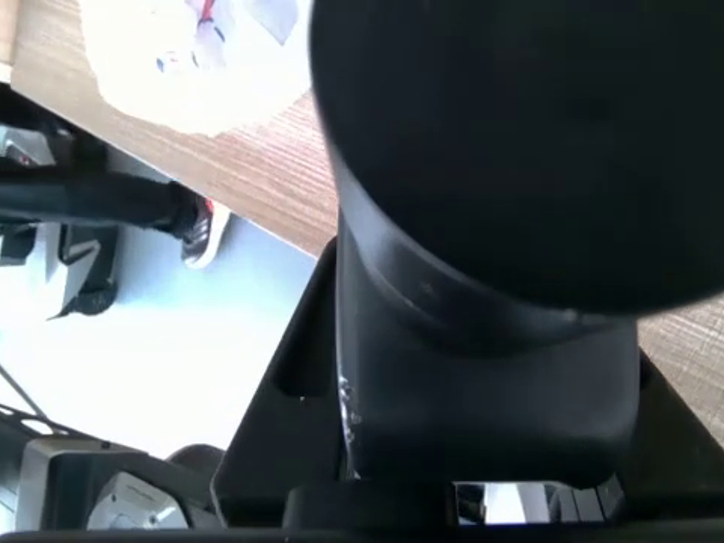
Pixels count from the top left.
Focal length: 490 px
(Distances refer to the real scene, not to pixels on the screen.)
Compute the norm of the vector from the point at (297, 94) to the point at (263, 276). Roughly is fine.

Approx. 1.0 m

At what distance from the camera does the point at (65, 263) appear? Roughly is fine.

Approx. 1.5 m

Which sits in front relative to the camera, the point at (0, 370) or the point at (297, 94)?

The point at (297, 94)

Tell me how far into the scene the point at (263, 276) sits, measured from the camera. Roughly is fine.

Approx. 1.3 m

